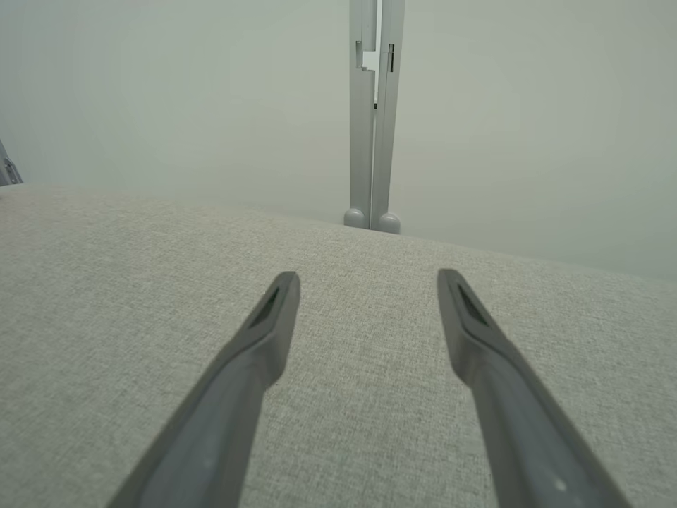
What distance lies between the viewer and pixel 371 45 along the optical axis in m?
0.491

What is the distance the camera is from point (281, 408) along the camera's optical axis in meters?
0.153

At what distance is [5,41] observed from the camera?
75.2cm

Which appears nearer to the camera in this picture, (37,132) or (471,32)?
(471,32)

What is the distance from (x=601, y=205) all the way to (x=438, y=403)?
0.483 metres

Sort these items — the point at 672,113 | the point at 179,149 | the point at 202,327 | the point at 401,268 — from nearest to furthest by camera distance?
the point at 202,327, the point at 401,268, the point at 672,113, the point at 179,149

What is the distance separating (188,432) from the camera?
6.2 centimetres

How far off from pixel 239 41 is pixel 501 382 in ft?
2.104

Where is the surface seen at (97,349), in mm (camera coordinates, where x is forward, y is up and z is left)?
(185, -50, 125)

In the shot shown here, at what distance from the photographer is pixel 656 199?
446 mm

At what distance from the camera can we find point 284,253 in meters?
0.265

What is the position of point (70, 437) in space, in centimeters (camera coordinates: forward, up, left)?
(14.5, -7.6, 11.1)

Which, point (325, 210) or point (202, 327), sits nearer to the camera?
point (202, 327)

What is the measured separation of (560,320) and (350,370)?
131 mm

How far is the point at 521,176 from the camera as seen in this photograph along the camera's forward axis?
49.9 centimetres

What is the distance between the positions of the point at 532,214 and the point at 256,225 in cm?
42.3

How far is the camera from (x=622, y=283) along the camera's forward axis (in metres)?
0.240

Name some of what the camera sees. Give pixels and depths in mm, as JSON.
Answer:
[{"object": "grey post", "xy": [374, 113], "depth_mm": 537}]
